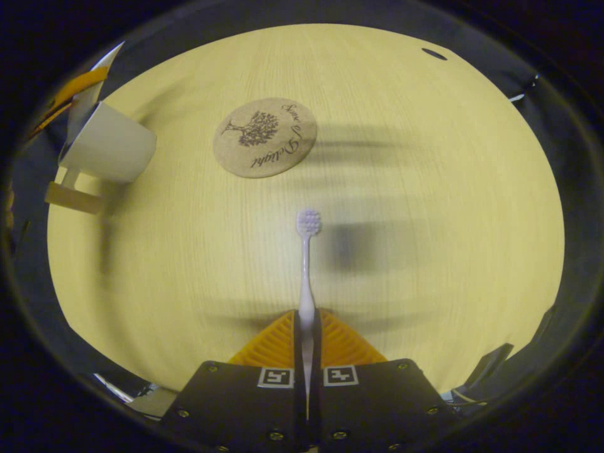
1. Say whether the surface at (365, 103) is located less than 10 cm from the camera that shot this.
no
2. From where this photo was taken, how far away is the surface at (430, 172) (cm)?
about 15.8 cm
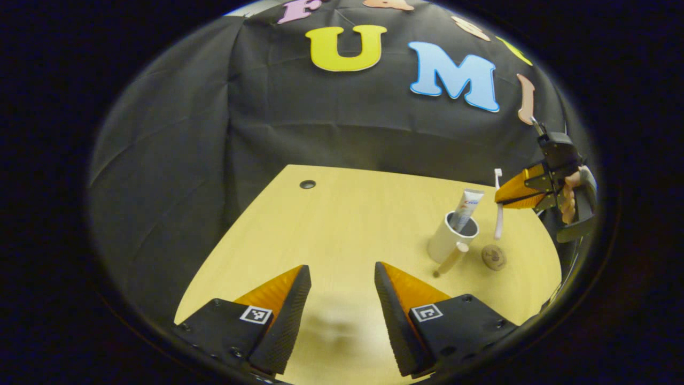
3. Say whether the surface at (325, 214) is located less than 70 cm from the camera that shot this.
yes
4. From where this photo was taken, how far away is the surface at (429, 296) (cm)?
about 7.9 cm
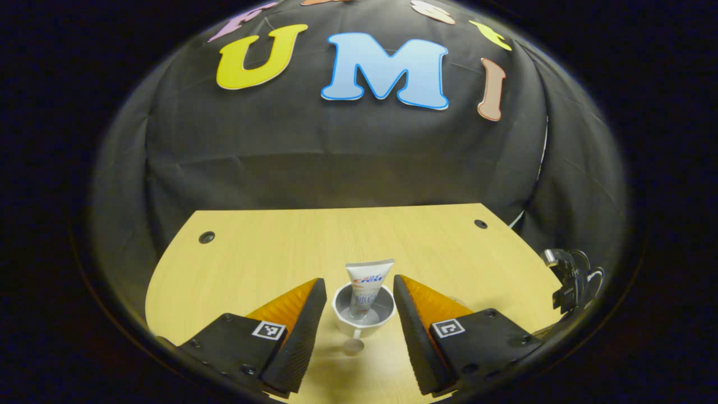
5. Say whether the surface at (367, 221) is located less than 100 cm from the camera that shot this.
yes
6. From where this photo was taken, how far away is the surface at (286, 327) (cm)?
about 6.9 cm
